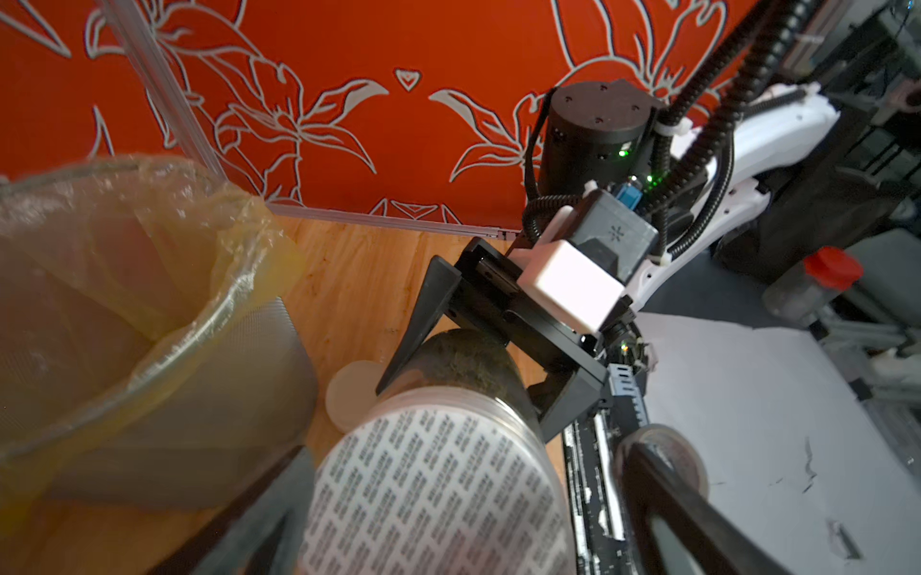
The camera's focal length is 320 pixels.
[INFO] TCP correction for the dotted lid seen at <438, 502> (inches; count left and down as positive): (+0.3, +0.3)
